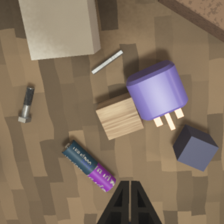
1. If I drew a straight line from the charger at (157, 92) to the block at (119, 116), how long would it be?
5 cm
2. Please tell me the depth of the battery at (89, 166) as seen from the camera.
26 cm
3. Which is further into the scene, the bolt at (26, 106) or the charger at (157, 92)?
the bolt
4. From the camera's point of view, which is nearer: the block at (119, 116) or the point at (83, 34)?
the point at (83, 34)
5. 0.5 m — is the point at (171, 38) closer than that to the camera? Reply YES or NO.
YES
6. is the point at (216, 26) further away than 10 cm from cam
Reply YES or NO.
YES
